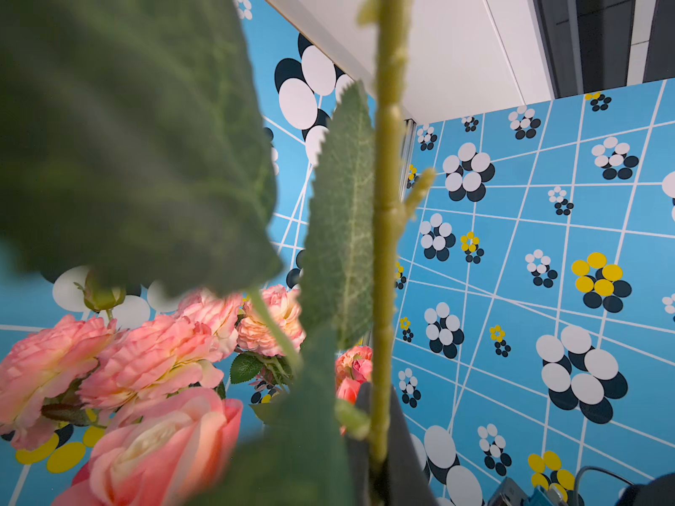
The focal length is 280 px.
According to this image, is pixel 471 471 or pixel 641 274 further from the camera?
pixel 471 471

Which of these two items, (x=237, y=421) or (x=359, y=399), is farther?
(x=237, y=421)

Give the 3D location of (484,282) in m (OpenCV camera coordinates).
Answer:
(0.342, 0.063, 0.618)

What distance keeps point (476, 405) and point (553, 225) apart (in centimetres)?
39.5

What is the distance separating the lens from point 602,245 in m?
0.47

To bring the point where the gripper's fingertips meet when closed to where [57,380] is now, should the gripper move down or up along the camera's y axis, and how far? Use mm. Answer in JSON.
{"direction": "down", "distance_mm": 28}

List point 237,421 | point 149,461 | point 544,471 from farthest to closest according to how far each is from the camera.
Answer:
point 544,471 > point 237,421 > point 149,461

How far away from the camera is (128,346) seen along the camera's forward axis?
0.20m

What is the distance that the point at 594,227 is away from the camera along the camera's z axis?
1.592 ft

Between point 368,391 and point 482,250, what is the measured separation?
25.27 inches

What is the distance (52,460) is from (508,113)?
0.97 m

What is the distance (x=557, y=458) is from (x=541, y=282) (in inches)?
11.76

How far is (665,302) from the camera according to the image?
40.7 centimetres

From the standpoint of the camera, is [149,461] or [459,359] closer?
[149,461]

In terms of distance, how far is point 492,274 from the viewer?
1.997 ft

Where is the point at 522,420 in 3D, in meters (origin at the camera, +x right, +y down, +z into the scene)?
(0.368, 0.310, 0.534)

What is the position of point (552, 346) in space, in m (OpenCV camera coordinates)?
(0.419, 0.171, 0.512)

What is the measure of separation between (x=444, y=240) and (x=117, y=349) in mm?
660

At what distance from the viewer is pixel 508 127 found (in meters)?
0.62

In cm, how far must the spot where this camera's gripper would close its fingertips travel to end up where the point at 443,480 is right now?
72.1

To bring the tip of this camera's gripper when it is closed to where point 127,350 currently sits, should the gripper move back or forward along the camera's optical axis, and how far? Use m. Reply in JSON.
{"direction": "forward", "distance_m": 0.097}

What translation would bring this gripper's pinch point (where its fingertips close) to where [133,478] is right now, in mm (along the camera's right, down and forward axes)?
(-95, 42, 37)

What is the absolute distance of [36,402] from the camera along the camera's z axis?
20.4cm

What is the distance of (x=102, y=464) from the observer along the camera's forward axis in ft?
0.46

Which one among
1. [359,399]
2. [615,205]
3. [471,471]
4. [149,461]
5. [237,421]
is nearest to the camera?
[359,399]

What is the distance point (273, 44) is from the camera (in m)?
0.53

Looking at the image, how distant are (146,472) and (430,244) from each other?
0.69 metres
